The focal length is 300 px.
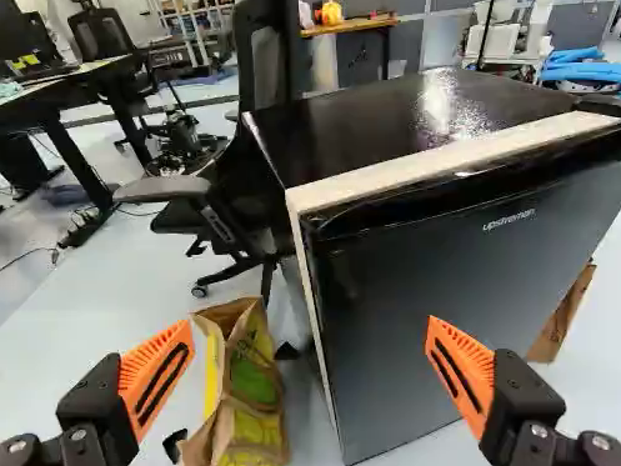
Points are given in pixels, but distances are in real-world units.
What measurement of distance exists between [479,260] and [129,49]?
2667 mm

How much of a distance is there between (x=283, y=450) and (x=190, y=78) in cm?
643.8

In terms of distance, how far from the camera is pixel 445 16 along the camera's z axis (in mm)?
2778

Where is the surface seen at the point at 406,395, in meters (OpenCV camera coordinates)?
(0.186, 0.314, 0.546)

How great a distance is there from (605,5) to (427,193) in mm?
3979

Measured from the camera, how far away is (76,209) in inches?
88.60

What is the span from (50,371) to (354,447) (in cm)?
122.3

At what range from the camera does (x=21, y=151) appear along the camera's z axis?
2612 millimetres

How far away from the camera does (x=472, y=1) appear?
8.856 feet

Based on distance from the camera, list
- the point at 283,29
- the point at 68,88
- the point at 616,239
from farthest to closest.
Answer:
1. the point at 68,88
2. the point at 616,239
3. the point at 283,29

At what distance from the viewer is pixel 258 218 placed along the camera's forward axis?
827mm

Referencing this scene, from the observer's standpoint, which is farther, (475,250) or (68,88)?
(68,88)

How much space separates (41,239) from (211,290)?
149.7 cm

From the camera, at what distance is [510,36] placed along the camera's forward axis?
7.426ft

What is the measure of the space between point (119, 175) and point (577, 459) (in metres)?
3.114

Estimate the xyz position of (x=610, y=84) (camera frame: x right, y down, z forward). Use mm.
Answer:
(2564, -1269, 2597)

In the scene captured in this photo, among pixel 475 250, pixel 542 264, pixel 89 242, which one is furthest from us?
pixel 89 242

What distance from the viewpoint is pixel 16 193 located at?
269.9cm

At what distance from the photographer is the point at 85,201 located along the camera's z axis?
91.74 inches

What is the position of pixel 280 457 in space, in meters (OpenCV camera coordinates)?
(-0.079, 0.599, 0.735)

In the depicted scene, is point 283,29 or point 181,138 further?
point 181,138

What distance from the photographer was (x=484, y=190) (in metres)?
0.308
